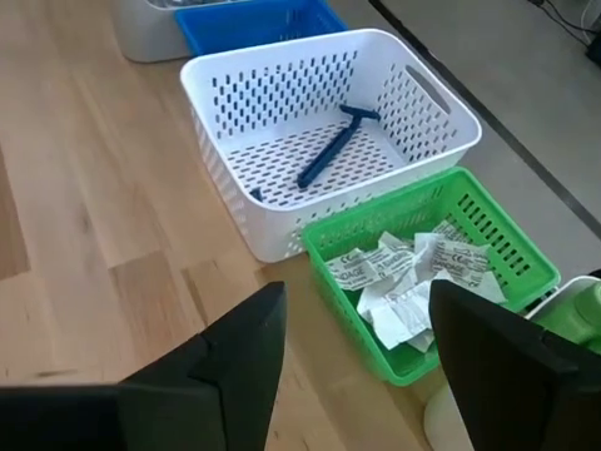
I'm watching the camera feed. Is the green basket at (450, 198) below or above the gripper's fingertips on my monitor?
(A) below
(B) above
B
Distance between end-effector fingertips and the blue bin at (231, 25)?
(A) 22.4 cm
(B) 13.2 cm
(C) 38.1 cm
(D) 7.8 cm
C
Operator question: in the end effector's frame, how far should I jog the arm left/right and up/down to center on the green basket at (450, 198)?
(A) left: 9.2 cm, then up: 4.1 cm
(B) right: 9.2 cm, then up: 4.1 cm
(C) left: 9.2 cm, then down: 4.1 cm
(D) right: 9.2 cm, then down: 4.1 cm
D
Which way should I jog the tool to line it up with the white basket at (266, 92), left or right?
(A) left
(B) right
A
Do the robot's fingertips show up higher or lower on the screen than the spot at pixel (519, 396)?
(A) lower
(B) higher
B
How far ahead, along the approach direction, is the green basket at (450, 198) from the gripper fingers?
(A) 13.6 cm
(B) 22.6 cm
B
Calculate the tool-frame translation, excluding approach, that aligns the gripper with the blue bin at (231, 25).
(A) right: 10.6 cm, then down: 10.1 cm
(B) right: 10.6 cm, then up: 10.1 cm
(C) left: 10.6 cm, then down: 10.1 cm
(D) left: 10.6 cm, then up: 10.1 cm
D
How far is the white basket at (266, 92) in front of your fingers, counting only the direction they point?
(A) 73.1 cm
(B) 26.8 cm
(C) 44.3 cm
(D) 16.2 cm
B
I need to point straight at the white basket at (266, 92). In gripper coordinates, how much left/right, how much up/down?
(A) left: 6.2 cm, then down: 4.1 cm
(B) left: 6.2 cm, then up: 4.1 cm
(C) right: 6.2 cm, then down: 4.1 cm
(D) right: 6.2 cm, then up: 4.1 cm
B
